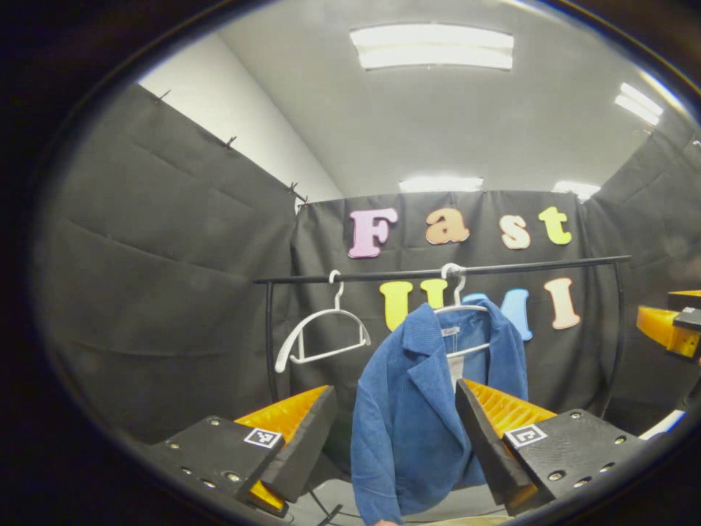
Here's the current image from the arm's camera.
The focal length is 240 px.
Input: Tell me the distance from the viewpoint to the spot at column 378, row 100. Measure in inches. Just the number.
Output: 69.9
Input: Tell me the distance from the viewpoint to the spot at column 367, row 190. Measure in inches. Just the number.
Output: 134.4
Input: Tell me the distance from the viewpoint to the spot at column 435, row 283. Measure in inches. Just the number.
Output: 45.7
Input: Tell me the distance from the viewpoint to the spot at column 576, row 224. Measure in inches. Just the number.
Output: 33.5
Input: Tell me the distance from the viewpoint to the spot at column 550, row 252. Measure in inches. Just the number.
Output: 37.7
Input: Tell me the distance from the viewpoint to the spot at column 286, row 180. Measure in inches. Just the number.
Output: 64.5
